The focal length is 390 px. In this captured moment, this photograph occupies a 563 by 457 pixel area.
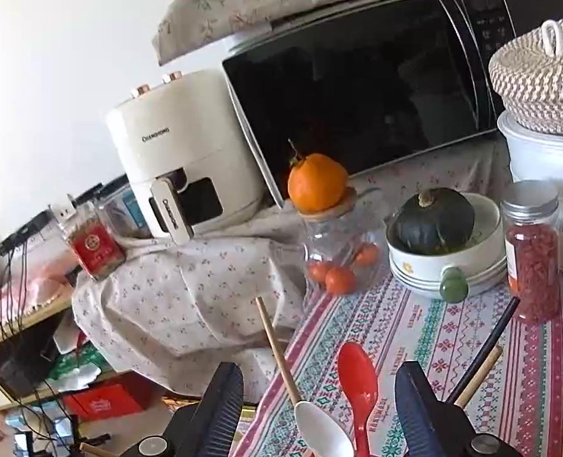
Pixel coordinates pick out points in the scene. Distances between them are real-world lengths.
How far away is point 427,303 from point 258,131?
33.9cm

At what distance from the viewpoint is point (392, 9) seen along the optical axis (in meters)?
0.47

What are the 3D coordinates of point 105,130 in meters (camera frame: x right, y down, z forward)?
(-0.452, -0.260, 0.895)

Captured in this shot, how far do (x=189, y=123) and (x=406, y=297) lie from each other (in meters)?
0.44

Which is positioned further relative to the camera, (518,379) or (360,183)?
(360,183)

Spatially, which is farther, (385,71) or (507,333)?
(385,71)

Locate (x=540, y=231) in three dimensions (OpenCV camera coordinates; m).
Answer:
(0.237, -0.004, 0.298)

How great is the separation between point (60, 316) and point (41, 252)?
0.19 metres

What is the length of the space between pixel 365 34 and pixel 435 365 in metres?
0.45

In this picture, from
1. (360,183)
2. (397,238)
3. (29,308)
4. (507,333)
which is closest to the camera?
(507,333)

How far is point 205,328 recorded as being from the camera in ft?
2.27

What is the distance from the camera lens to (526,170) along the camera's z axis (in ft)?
1.19

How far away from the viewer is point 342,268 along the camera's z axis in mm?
536

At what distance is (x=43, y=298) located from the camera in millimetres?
804

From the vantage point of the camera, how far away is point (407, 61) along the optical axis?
51.0 cm

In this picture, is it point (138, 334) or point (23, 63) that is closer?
point (138, 334)

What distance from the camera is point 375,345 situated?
1.387ft

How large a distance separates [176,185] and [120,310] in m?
0.28

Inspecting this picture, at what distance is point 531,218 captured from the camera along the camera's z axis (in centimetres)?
29.2

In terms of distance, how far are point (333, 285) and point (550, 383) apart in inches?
12.63

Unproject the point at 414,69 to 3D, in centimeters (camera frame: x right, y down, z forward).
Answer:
(19.1, -24.2, 51.6)

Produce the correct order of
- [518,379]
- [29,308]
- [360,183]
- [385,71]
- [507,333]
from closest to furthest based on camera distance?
[518,379], [507,333], [385,71], [360,183], [29,308]

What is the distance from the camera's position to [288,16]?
49.3cm
